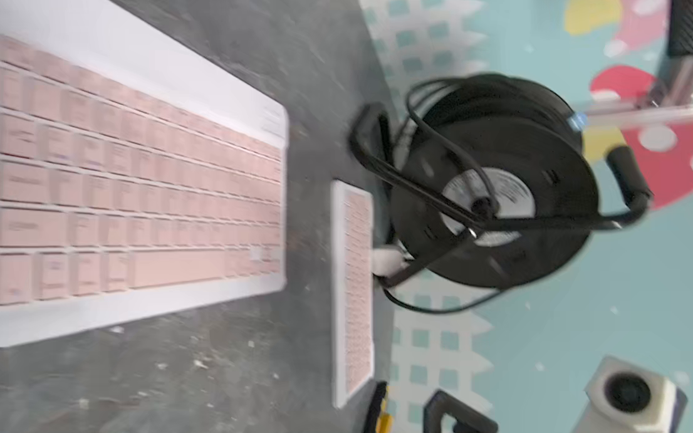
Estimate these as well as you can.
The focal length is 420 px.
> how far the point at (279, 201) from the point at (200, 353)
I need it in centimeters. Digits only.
14.2
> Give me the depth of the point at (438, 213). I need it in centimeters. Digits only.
58.2
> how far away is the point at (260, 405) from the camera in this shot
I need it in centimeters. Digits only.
32.4
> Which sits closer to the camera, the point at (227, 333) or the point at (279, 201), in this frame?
point at (227, 333)
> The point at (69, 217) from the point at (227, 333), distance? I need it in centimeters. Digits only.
14.5
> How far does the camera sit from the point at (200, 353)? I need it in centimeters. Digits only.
25.5
